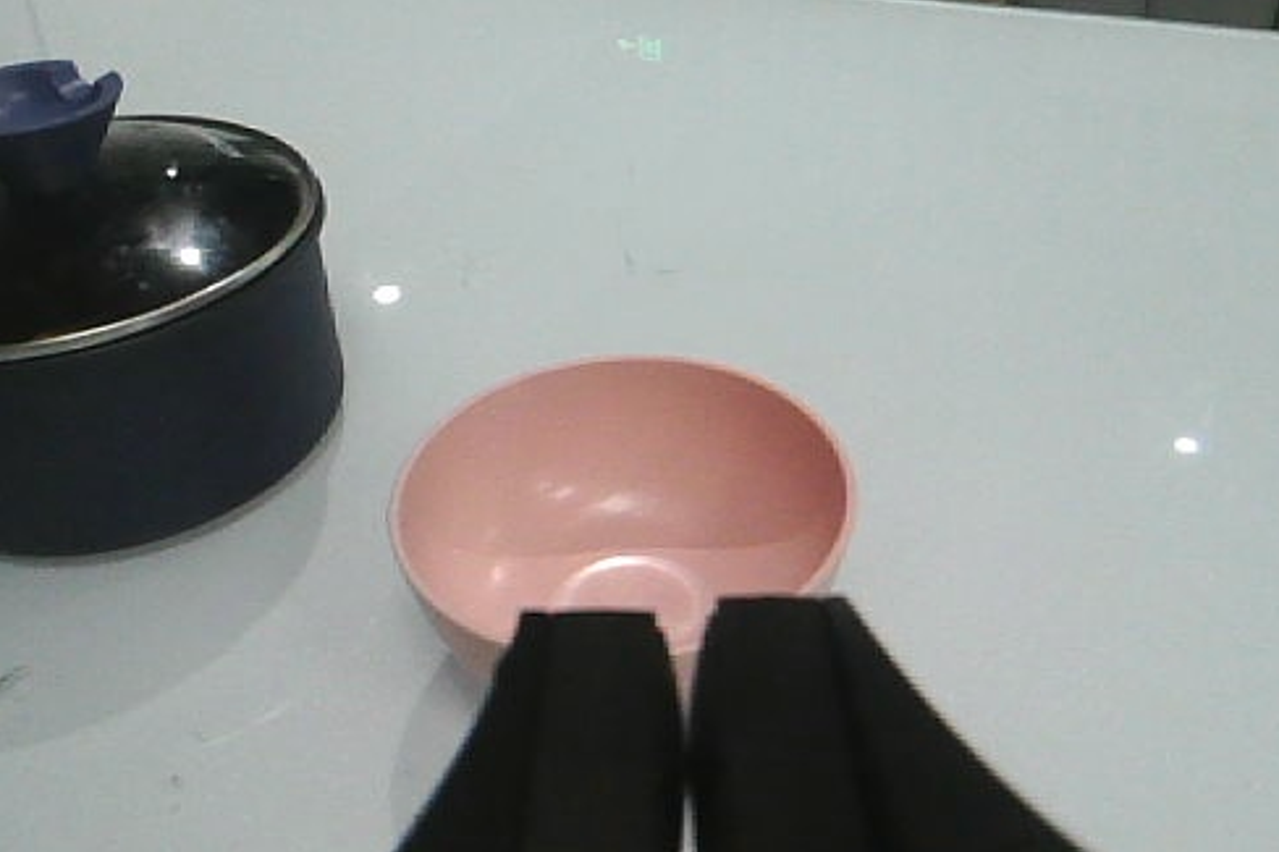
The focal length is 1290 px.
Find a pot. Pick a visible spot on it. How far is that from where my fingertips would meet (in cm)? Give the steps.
Where the fingertips would meet: pixel (687, 699), depth ≈ 11.7 cm
Pot: pixel (82, 334), depth ≈ 39.2 cm
Ahead = object depth - fingertip depth = 39.2 - 11.7 = 27.5 cm
Right of the fingertips ≈ -17.5 cm
Down from the fingertips ≈ -3.5 cm
Total distance = √(ahead² + right² + down²) = √(27.5² + (-17.5)² + (-3.5)²) = 32.8 cm
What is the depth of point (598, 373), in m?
0.429
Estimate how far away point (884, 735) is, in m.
0.090
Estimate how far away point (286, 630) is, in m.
0.412
